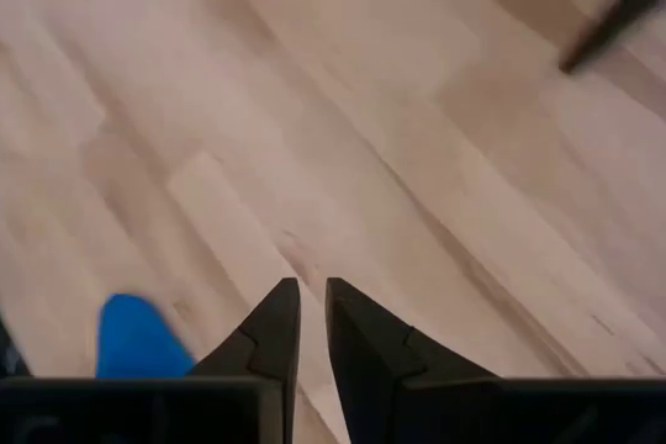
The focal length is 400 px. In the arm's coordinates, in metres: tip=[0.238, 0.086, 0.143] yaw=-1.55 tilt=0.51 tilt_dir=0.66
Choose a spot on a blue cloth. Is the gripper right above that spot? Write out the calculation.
Blue cloth: at (135, 333)
Going straight down, the gripper lands at: (374, 265)
Error right in the image ≈ -0.177 m
Error up in the image ≈ -0.054 m
Image right, in the arm's axes = (cos(yaw), sin(yaw)) = (cos(-1.55), sin(-1.55)) = (0.021, -1.000)
Image up, in the arm's axes = (-sin(yaw), cos(yaw)) = (1.000, 0.021)
Move = error right · image right + error up · image up = -0.177 · (0.021, -1.000) + (-0.054) · (1.000, 0.021) = (-0.058, 0.176) m
Target = tip + move = (0.238, 0.086) + (-0.058, 0.176) = (0.180, 0.262) m
Length of the move = √((-0.058)² + 0.176²) = 0.185 m
Lined up (within 0.02 m)? 0.185 ≥ 0.02, so no
